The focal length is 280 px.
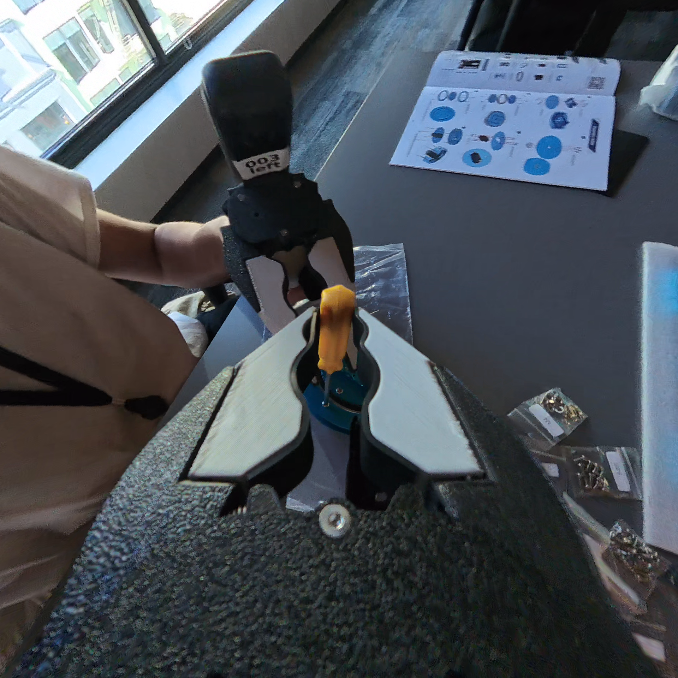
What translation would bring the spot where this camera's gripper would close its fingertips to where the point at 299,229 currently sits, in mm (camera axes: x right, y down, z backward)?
(-29, -67, -60)

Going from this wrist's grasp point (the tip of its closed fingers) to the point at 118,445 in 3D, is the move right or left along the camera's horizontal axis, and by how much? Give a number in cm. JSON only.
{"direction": "left", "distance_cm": 27.2}

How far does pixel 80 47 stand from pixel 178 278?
1768 millimetres

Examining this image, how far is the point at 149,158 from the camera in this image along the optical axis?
4.557ft

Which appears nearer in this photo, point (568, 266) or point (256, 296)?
point (256, 296)

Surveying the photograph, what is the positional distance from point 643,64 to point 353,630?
0.797m

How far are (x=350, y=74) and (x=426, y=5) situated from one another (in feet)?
3.343

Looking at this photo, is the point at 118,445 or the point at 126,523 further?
the point at 118,445

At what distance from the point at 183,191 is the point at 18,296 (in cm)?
170.3

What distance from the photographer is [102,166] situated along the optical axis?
1.294 metres

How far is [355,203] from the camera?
0.414 metres

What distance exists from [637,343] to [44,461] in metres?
0.619

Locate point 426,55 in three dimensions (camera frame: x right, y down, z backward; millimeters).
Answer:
(168, -543, -546)

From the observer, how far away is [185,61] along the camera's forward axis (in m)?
1.614

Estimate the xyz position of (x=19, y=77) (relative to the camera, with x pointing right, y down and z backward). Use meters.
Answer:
(-1.337, -1.097, -1.192)

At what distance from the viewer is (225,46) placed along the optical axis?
1642mm

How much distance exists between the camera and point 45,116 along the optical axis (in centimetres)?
128.9

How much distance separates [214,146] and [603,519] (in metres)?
2.320

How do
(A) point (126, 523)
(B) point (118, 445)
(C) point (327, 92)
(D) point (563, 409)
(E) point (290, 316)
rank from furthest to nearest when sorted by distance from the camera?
1. (C) point (327, 92)
2. (B) point (118, 445)
3. (D) point (563, 409)
4. (E) point (290, 316)
5. (A) point (126, 523)

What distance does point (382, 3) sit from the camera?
231.3cm

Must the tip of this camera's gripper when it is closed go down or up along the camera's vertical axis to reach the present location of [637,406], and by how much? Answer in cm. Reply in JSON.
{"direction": "down", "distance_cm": 7.7}

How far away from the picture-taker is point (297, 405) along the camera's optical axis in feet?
0.263

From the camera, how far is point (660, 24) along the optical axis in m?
1.648

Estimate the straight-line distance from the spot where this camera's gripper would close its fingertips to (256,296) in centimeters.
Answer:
7.7

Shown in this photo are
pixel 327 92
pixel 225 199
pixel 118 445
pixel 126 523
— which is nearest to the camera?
pixel 126 523

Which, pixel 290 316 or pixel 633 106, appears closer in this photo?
pixel 290 316

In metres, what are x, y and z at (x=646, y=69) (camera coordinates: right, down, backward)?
(0.484, -0.426, -0.449)
